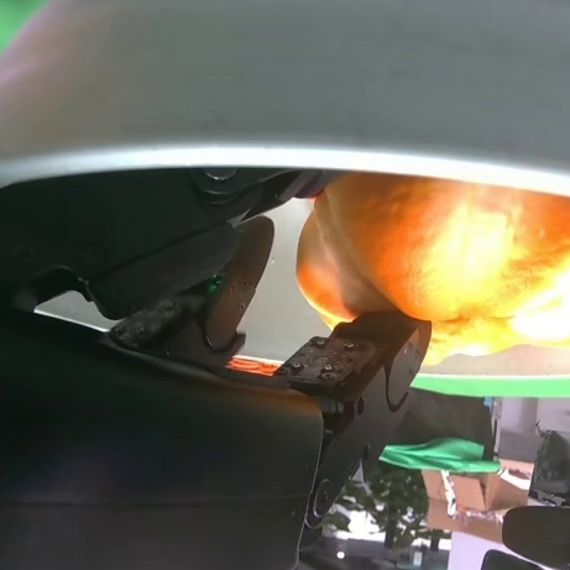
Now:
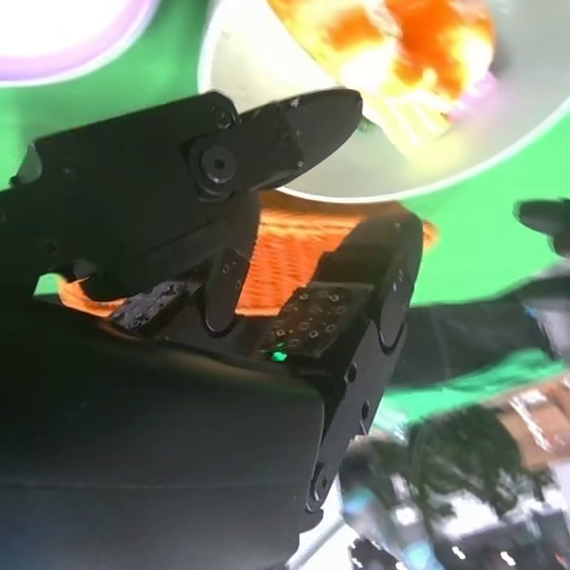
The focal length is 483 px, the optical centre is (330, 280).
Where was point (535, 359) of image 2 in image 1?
[472, 452]
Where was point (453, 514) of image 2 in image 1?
[347, 529]
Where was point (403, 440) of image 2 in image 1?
hidden
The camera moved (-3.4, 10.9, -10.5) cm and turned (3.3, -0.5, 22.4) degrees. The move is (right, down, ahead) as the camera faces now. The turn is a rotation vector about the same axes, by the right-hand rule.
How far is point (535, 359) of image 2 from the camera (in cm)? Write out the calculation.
In image 1: (472, 452)
Lens distortion: small
Without the rotation = (472, 452) rotated by (-3.3, 0.5, -22.4) degrees = (541, 414)
Parallax in y = 414 - 359 = 55 px
Pixels from centre = 414 - 280 = 134 px
Depth = (focal length · move down - pixels from centre · move ahead) / parallax = (483 · 10.9 - 134 · (-10.5)) / 55 = (5264.7 - (-1407)) / 55 = 6671.7 / 55 = 121.3 cm
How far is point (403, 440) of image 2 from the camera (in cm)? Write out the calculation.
In image 1: hidden, so can't triangulate
Depth by eye ≈ 106.3 cm
